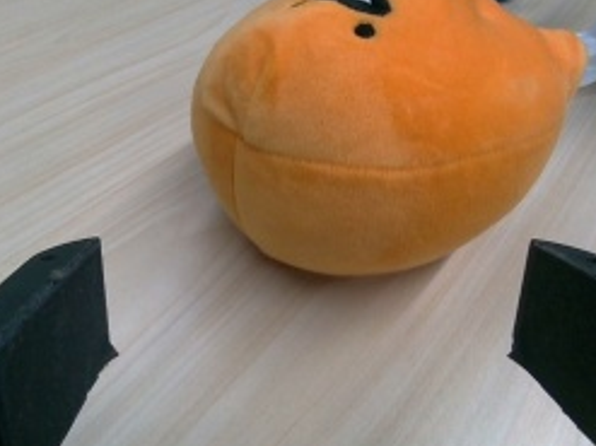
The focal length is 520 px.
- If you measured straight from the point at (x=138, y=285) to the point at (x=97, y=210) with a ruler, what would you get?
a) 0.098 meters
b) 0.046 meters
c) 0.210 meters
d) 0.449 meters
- b
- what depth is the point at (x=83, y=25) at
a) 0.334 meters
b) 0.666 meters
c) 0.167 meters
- a
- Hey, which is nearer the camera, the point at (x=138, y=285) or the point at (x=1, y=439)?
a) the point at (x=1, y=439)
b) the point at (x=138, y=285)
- a
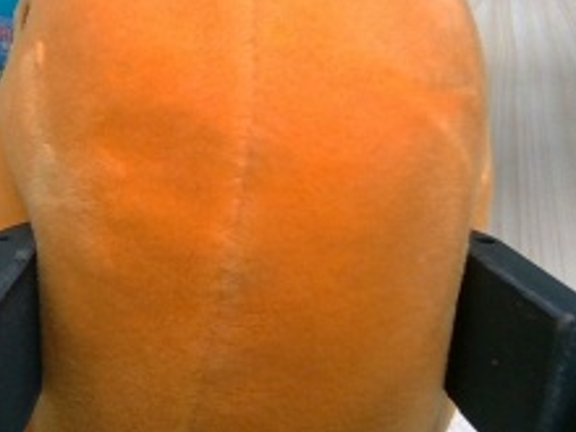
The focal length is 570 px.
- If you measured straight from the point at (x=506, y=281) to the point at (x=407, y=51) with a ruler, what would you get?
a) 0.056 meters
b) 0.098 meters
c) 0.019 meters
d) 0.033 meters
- d
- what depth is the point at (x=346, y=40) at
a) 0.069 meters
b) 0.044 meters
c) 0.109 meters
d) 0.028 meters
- a
